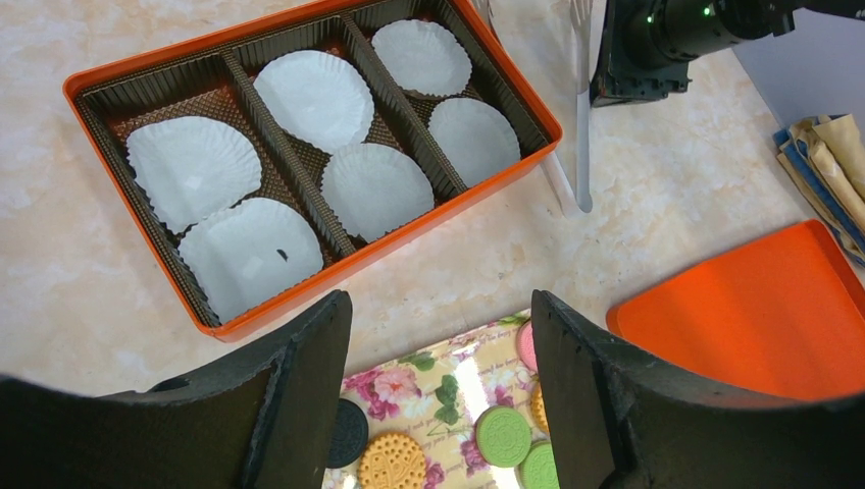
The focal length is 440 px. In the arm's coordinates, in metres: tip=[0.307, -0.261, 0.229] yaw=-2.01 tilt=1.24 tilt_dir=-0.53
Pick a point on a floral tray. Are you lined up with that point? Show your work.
Floral tray: at (424, 394)
Spot straight below the gripper: (366, 361)
Gap right in the picture ≈ 0.046 m
Gap up in the picture ≈ -0.024 m
Picture right, in the arm's axes = (cos(yaw), sin(yaw)) = (cos(-2.01), sin(-2.01)) = (-0.425, -0.905)
Picture up, in the arm's axes = (-sin(yaw), cos(yaw)) = (0.905, -0.425)
Move = gap right * picture right + gap up * picture up = 0.046 * (-0.425, -0.905) + (-0.024) * (0.905, -0.425) = (-0.041, -0.031) m
New position = tip + move = (0.307, -0.261) + (-0.041, -0.031) = (0.266, -0.292) m
Distance to move = sqrt((-0.041)^2 + (-0.031)^2) = 0.051 m
Lined up (within 0.02 m)? 0.051 >= 0.02, so no
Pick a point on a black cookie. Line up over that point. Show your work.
Black cookie: at (350, 438)
Spot straight below the gripper: (366, 361)
Gap right in the picture ≈ -0.009 m
Gap up in the picture ≈ -0.054 m
Picture right, in the arm's axes = (cos(yaw), sin(yaw)) = (cos(-2.01), sin(-2.01)) = (-0.425, -0.905)
Picture up, in the arm's axes = (-sin(yaw), cos(yaw)) = (0.905, -0.425)
Move = gap right * picture right + gap up * picture up = -0.009 * (-0.425, -0.905) + (-0.054) * (0.905, -0.425) = (-0.045, 0.031) m
New position = tip + move = (0.307, -0.261) + (-0.045, 0.031) = (0.262, -0.230) m
Distance to move = sqrt((-0.045)^2 + 0.031^2) = 0.055 m
Lined up before moving (within 0.02 m)? 0.055 >= 0.02, so no
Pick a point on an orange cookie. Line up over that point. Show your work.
Orange cookie: at (392, 469)
Spot straight below the gripper: (366, 361)
Gap right in the picture ≈ 0.022 m
Gap up in the picture ≈ -0.075 m
Picture right, in the arm's axes = (cos(yaw), sin(yaw)) = (cos(-2.01), sin(-2.01)) = (-0.425, -0.905)
Picture up, in the arm's axes = (-sin(yaw), cos(yaw)) = (0.905, -0.425)
Move = gap right * picture right + gap up * picture up = 0.022 * (-0.425, -0.905) + (-0.075) * (0.905, -0.425) = (-0.077, 0.012) m
New position = tip + move = (0.307, -0.261) + (-0.077, 0.012) = (0.230, -0.249) m
Distance to move = sqrt((-0.077)^2 + 0.012^2) = 0.078 m
Lined up before moving (within 0.02 m)? 0.078 >= 0.02, so no
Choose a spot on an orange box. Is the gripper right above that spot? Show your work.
Orange box: at (136, 91)
Spot straight below the gripper: (366, 361)
Gap right in the picture ≈ -0.187 m
Gap up in the picture ≈ 0.186 m
Picture right, in the arm's axes = (cos(yaw), sin(yaw)) = (cos(-2.01), sin(-2.01)) = (-0.425, -0.905)
Picture up, in the arm's axes = (-sin(yaw), cos(yaw)) = (0.905, -0.425)
Move = gap right * picture right + gap up * picture up = -0.187 * (-0.425, -0.905) + 0.186 * (0.905, -0.425) = (0.248, 0.090) m
New position = tip + move = (0.307, -0.261) + (0.248, 0.090) = (0.555, -0.171) m
Distance to move = sqrt(0.248^2 + 0.090^2) = 0.264 m
Lined up (within 0.02 m)? 0.264 >= 0.02, so no
